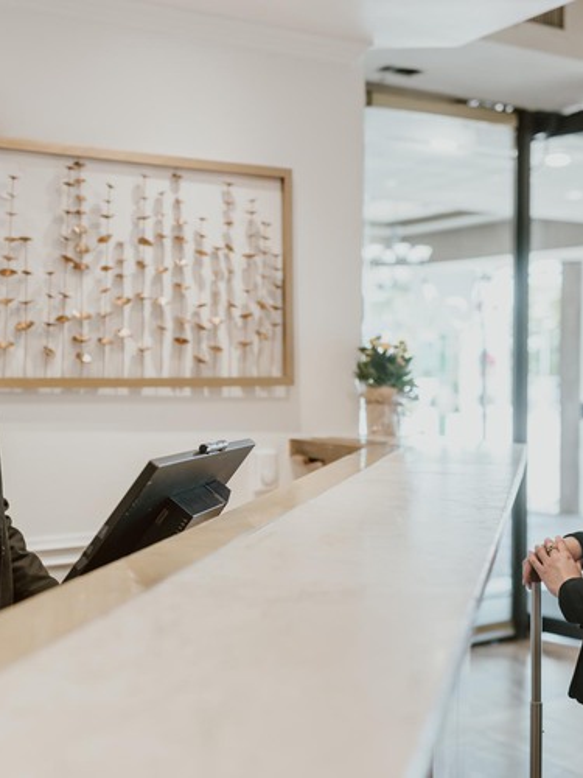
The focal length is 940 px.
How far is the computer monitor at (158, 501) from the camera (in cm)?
168.6
